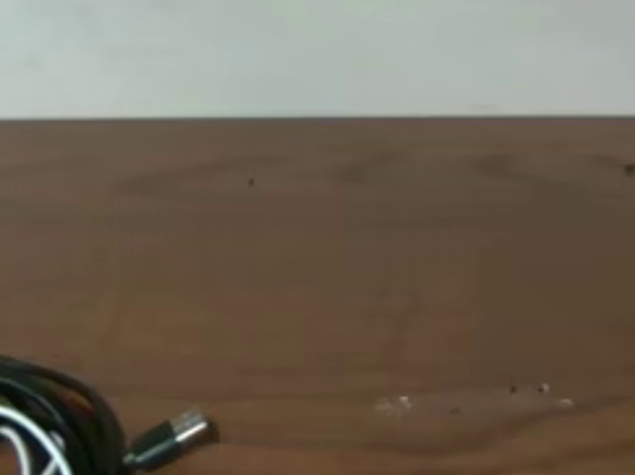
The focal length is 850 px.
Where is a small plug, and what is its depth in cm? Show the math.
Location: (184, 431)
Edge pixels: (127, 464), (207, 421)
Span in pixels = √((207 − 127)² + (464 − 421)²) = 91 px
Actual span ≈ 3.4 cm
Distance = focal length × actual span / span in pixels = 850 × 3.4 / 91 = 31.8 cm
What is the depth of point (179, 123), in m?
0.61
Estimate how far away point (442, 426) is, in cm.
34.5
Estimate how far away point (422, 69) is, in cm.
59.0
